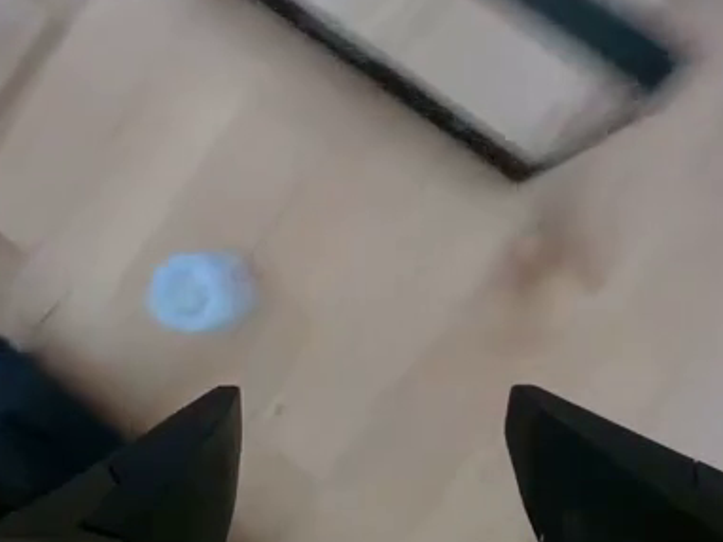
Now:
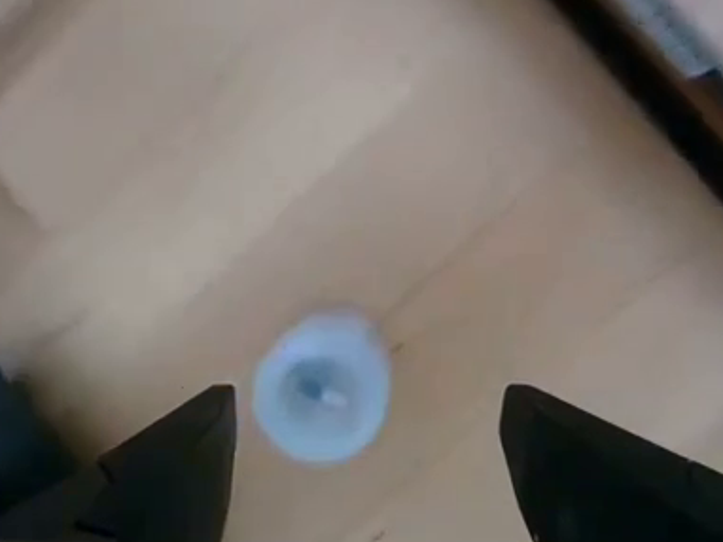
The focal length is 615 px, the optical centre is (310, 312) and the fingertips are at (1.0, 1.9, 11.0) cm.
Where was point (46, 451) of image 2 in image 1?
[50, 388]
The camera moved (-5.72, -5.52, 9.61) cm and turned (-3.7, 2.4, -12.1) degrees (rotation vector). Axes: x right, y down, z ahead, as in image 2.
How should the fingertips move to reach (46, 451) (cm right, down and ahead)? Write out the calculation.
In image 1: (50, 388)
Lens distortion: small
Without the rotation = (50, 388) rotated by (3.7, -2.4, 12.1) degrees = (14, 290)
Disparity in y = 290 - 451 = -161 px
Pixels from centre = 290 - 312 = -22 px
Depth = (focal length * move down - pixels from centre * move ahead) / disparity = (615 * (-5.52) - (-22) * 9.61) / (-161) = (-3394.8 - (-211.42)) / (-161) = -3183.38 / (-161) = 19.8 cm
Right of the camera = (x - centre x) * depth / focal length = (46 - 310) * 19.8 / 615 = -8.5 cm
Down from the camera = (y - centre y) * depth / focal length = (451 - 312) * 19.8 / 615 = 4.5 cm
From the fingertips = (right, down, depth) - fingertips = (-8.5, 4.5, 19.8) - (1.0, 1.9, 11.0) = (-9.5, 2.6, 8.8) cm
Between the fingers? no
